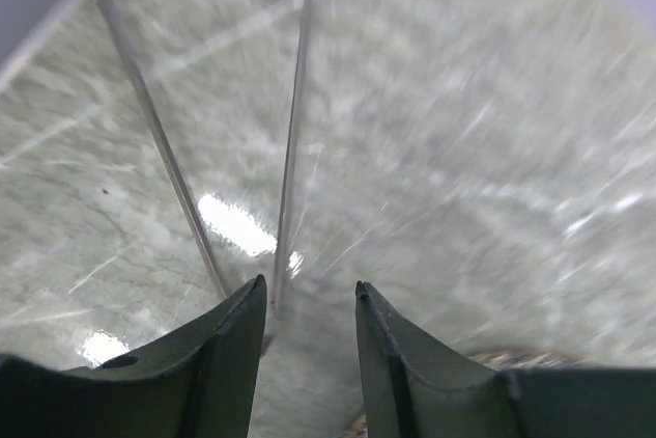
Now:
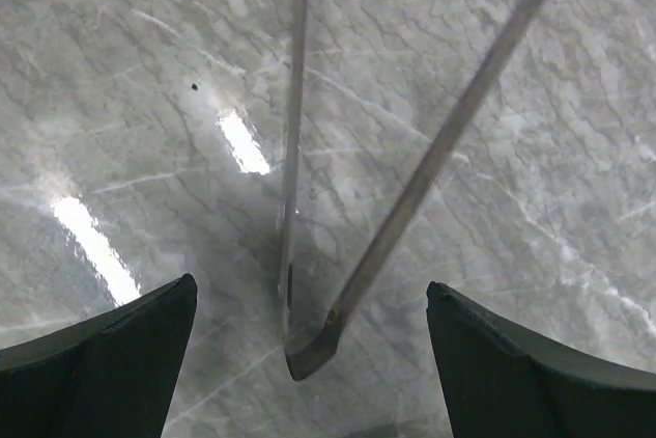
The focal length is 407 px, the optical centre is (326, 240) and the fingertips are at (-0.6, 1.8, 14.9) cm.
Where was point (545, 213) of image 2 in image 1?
[400, 159]
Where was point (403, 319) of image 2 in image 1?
[332, 282]
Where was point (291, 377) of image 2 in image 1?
[267, 363]
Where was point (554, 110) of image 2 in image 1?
[369, 85]
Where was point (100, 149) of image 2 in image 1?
[60, 263]
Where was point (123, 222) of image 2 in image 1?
[97, 304]
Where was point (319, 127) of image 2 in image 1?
[203, 176]
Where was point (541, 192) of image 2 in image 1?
[389, 146]
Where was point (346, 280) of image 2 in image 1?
[273, 274]
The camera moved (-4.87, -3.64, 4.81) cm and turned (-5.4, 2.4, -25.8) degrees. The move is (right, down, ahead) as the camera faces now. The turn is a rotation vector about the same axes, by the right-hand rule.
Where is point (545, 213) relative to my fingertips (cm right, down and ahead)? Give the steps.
Same point in image 1: (400, 159)
Lens distortion: small
Corrected for the turn = (400, 159) rotated by (5.4, -2.4, 25.8) degrees = (421, 158)
Parallax in x = 421 − 545 = -124 px
Pixels from centre = 421 − 326 = 95 px
Depth = (focal length × move right − pixels from centre × move ahead) / parallax = (407 × (-4.87) − 95 × 4.81) / (-124) = (-1982.09 − 456.95) / (-124) = -2439.04 / (-124) = 19.7 cm
Right of the camera = (x − centre x) × depth / focal length = (545 − 326) × 19.7 / 407 = 10.6 cm
Down from the camera = (y − centre y) × depth / focal length = (213 − 240) × 19.7 / 407 = -1.3 cm
From the fingertips = (right, down, depth) − fingertips = (10.6, -1.3, 19.7) − (-0.6, 1.8, 14.9) = (11.2, -3.1, 4.8) cm
Would closing now pinch that exact spot? no
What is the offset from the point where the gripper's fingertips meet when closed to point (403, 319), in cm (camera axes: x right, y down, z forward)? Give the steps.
Same point in image 1: (332, 282)
Lens distortion: small
Corrected for the turn = (332, 282) rotated by (5.4, -2.4, 25.8) degrees = (305, 239)
Parallax in x = 305 − 403 = -98 px
Pixels from centre = 305 − 326 = -21 px
Depth = (focal length × move right − pixels from centre × move ahead) / parallax = (407 × (-4.87) − (-21) × 4.81) / (-98) = (-1982.09 − (-101.01)) / (-98) = -1881.08 / (-98) = 19.2 cm
Right of the camera = (x − centre x) × depth / focal length = (403 − 326) × 19.2 / 407 = 3.6 cm
Down from the camera = (y − centre y) × depth / focal length = (319 − 240) × 19.2 / 407 = 3.7 cm
From the fingertips = (right, down, depth) − fingertips = (3.6, 3.7, 19.2) − (-0.6, 1.8, 14.9) = (4.2, 1.9, 4.3) cm
Would closing now pinch that exact spot? no
